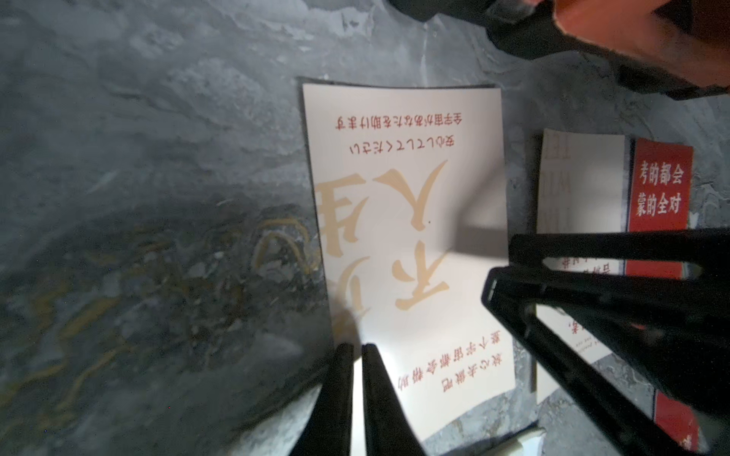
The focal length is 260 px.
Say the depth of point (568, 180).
about 14.9 cm
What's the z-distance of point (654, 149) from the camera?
about 19.2 cm
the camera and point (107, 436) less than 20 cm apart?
yes
